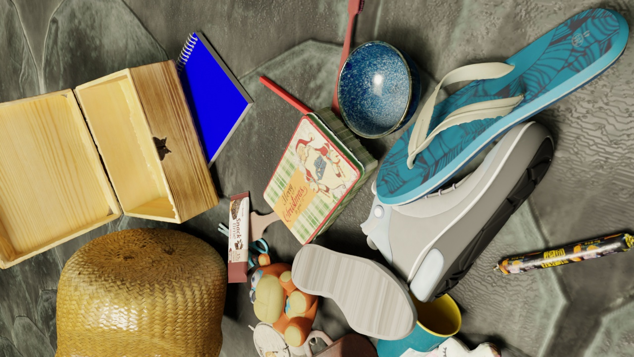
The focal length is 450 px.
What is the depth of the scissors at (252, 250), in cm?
85.2
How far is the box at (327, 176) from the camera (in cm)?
65.7
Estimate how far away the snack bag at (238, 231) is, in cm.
81.0
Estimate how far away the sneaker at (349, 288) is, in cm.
63.6
